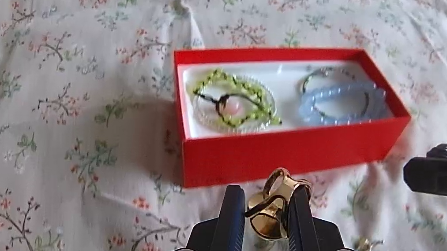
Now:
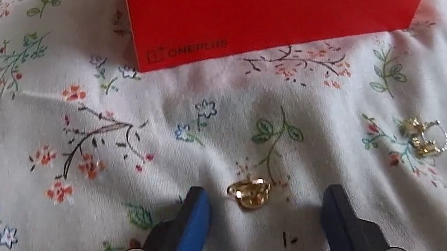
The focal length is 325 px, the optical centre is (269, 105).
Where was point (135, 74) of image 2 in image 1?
[181, 189]
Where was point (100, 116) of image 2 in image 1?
[160, 221]
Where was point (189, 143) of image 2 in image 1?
hidden
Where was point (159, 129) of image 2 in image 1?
hidden
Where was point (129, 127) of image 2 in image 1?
[178, 229]
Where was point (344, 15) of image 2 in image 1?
[331, 159]
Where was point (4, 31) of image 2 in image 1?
[76, 130]
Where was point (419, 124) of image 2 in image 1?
[369, 243]
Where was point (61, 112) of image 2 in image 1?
[132, 214]
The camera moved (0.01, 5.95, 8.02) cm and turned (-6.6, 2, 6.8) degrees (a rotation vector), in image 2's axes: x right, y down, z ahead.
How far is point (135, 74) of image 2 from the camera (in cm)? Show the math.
Match in image 1: (181, 189)
Lens distortion: too large to triangulate
Depth ≈ 15.0 cm
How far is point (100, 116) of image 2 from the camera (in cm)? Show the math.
Match in image 1: (160, 221)
Lens distortion: too large to triangulate
Depth ≈ 12.3 cm
